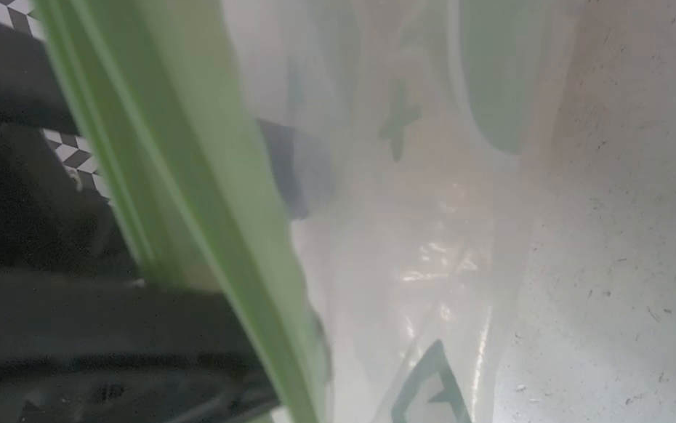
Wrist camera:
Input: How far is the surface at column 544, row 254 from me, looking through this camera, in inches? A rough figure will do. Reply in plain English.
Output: The distance between the lens and the surface at column 544, row 254 is 9 inches.
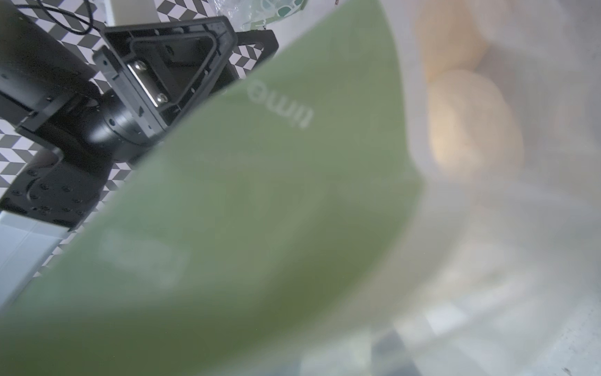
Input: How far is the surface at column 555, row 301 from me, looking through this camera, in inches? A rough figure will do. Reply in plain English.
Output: The distance between the lens and the surface at column 555, row 301 is 5 inches.
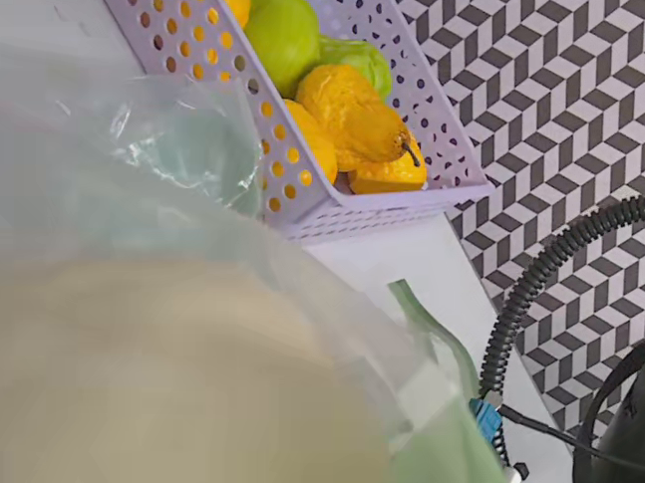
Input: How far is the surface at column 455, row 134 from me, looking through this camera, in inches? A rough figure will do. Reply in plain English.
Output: The distance between the lens and the surface at column 455, row 134 is 25 inches.
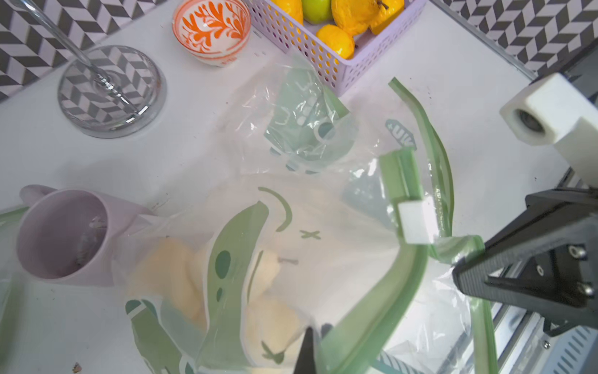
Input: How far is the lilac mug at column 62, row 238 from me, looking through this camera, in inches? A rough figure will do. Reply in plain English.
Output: The distance between the lens and the lilac mug at column 62, row 238 is 12 inches.
